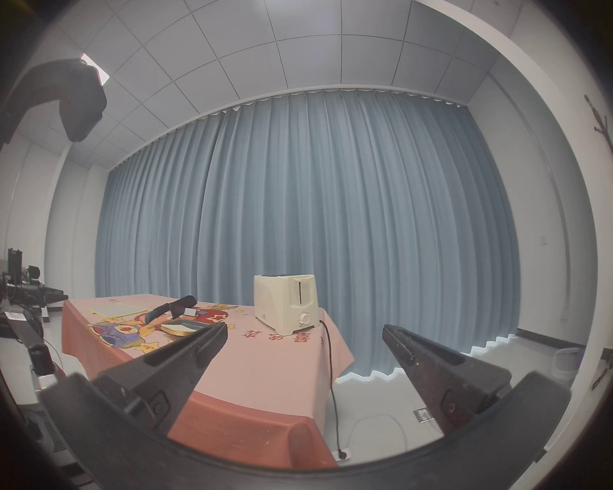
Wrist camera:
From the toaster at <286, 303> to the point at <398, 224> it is 98.4 centimetres.
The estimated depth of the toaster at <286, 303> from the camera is 41.7 centimetres.
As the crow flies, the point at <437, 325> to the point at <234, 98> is 290.8 centimetres.
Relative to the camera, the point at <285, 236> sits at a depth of 116.6 centimetres.
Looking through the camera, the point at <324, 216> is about 116.3 centimetres away.
